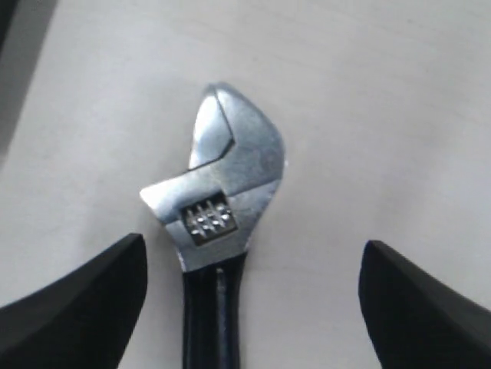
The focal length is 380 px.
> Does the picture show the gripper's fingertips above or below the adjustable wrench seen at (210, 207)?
Below
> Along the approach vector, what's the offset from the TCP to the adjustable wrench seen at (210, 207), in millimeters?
16 mm
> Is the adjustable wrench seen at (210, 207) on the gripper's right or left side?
Left
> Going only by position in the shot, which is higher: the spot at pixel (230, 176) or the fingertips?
The spot at pixel (230, 176)
